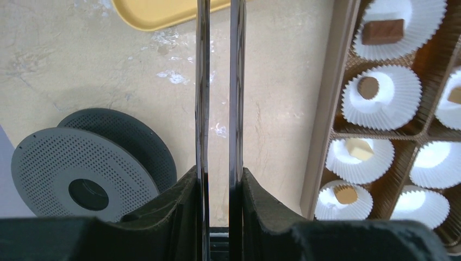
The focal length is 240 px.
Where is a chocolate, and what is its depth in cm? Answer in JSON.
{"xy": [383, 32], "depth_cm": 23.0}
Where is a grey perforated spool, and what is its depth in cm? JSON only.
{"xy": [63, 155], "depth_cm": 27.9}
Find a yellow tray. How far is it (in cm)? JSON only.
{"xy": [149, 14], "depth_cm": 24.9}
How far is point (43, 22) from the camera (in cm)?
28.0
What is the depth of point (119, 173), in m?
0.283
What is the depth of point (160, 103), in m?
0.310
